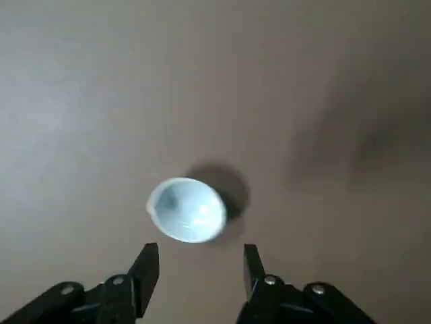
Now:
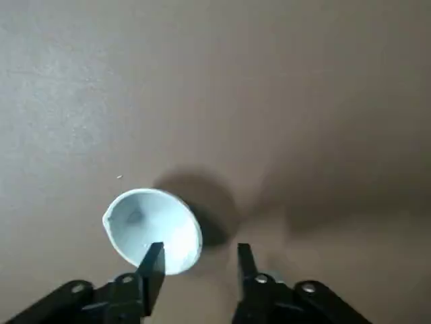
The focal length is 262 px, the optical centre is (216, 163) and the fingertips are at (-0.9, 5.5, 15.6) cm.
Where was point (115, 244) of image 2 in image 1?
[159, 224]
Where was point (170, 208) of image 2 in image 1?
[200, 192]
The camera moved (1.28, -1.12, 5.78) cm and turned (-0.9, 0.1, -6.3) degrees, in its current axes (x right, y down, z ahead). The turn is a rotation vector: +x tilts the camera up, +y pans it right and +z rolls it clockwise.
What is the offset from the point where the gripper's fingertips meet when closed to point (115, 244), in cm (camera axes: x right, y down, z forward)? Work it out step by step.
Match in image 1: (159, 224)
Lens distortion: small
Corrected for the turn = (159, 224) rotated by (0.9, -0.1, 6.3) degrees = (153, 213)
Parallax in x = 153 - 115 = 38 px
Pixels from centre = 153 - 216 = -63 px
Depth = (focal length * move right - pixels from centre * move ahead) / parallax = (262 * 1.28 - (-63) * 5.78) / 38 = (335.36 - (-364.14)) / 38 = 699.5 / 38 = 18.4 cm
Right of the camera: about -7.2 cm
Down from the camera: about 5.8 cm
Offset = (right, down, depth) - fingertips = (-7.2, 5.8, 18.4) - (-0.9, 5.5, 15.6) = (-6.3, 0.3, 2.8) cm
Is that point where the fingertips would close? no
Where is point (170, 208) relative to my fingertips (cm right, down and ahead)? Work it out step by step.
Match in image 1: (200, 192)
Lens distortion: small
Corrected for the turn = (200, 192) rotated by (0.9, -0.1, 6.3) degrees = (197, 186)
Parallax in x = 197 - 170 = 27 px
Pixels from centre = 197 - 216 = -19 px
Depth = (focal length * move right - pixels from centre * move ahead) / parallax = (262 * 1.28 - (-19) * 5.78) / 27 = (335.36 - (-109.82)) / 27 = 445.18 / 27 = 16.5 cm
Right of the camera = (x - centre x) * depth / focal length = (170 - 216) * 16.5 / 262 = -2.9 cm
Down from the camera = (y - centre y) * depth / focal length = (208 - 163) * 16.5 / 262 = 2.8 cm
Offset = (right, down, depth) - fingertips = (-2.9, 2.8, 16.5) - (-0.9, 5.5, 15.6) = (-2.0, -2.7, 0.9) cm
Is that point where the fingertips would close? no
